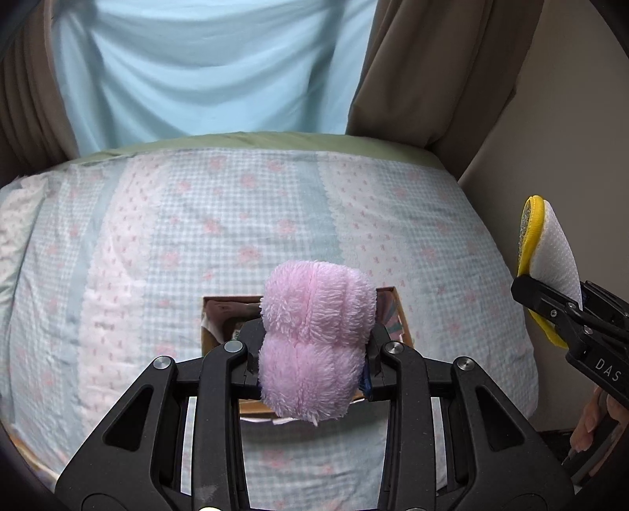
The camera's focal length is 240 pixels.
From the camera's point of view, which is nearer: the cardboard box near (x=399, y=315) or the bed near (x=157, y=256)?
The cardboard box.
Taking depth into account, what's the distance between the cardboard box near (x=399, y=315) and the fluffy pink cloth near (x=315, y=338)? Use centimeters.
Around 32.6 centimetres.
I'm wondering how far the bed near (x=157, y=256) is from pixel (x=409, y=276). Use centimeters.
Around 55.3 centimetres.
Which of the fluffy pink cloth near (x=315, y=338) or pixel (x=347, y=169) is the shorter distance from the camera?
The fluffy pink cloth near (x=315, y=338).
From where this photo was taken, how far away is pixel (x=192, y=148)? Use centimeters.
Around 60.3 centimetres.
